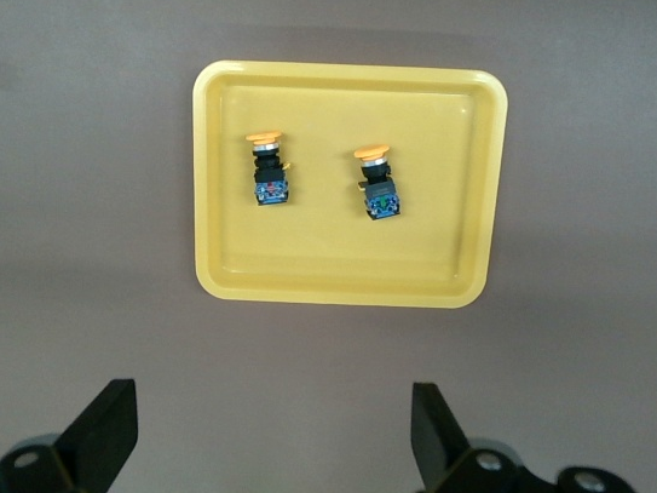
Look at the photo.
What distance separates the yellow tray from the camera? Round it.
Answer: Around 0.56 meters.
What would you say the width of the yellow tray is? Round it.
Answer: Around 0.33 meters across.
